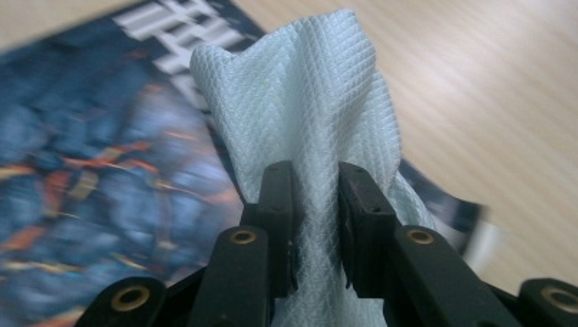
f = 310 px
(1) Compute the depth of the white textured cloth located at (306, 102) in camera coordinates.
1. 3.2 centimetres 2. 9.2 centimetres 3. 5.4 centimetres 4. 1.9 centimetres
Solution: 2
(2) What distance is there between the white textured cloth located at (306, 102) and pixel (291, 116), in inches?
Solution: 0.3 inches
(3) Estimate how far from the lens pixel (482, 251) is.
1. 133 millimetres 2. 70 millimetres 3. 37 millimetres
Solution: 1
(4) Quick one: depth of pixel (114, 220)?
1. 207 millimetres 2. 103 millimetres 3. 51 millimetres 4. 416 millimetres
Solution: 2
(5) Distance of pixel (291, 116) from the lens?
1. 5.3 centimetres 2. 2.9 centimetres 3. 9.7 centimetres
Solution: 3
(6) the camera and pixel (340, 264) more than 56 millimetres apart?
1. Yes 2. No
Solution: 1
